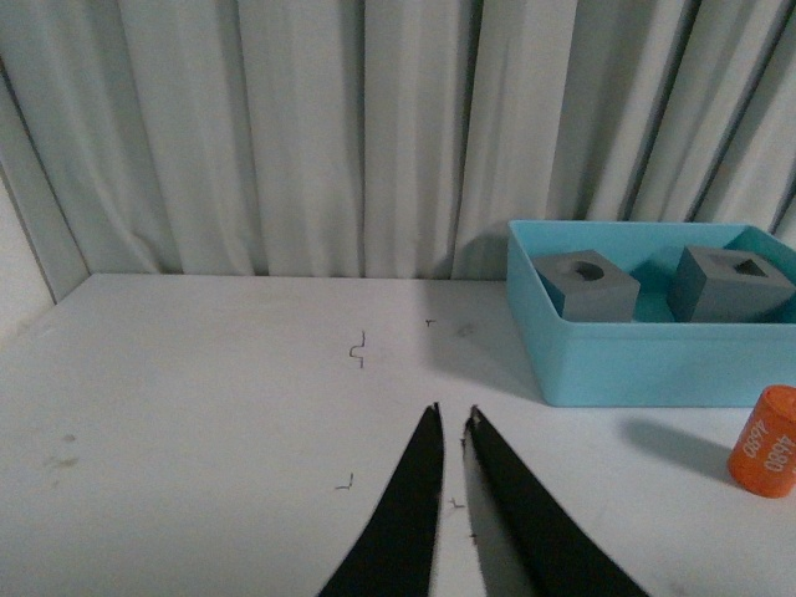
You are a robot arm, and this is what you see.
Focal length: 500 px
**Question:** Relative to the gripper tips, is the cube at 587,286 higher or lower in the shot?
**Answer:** Higher.

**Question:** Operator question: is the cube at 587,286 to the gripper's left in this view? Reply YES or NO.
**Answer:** NO.

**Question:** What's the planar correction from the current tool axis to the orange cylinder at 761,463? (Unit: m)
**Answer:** Right by 0.274 metres / down by 0.227 metres.

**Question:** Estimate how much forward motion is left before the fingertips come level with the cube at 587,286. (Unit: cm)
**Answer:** 36.7 centimetres.

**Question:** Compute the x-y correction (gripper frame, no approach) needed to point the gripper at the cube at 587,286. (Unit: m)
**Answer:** Right by 0.184 metres / down by 0.165 metres.

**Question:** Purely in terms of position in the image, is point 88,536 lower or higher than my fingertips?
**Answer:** Lower.

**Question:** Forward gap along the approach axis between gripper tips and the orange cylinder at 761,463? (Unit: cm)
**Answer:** 19.1 centimetres.

